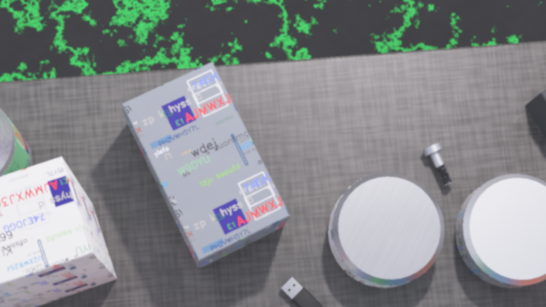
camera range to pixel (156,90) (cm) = 81.3
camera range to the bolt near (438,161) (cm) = 87.3
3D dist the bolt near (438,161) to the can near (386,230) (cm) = 7.7
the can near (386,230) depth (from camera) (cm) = 83.6
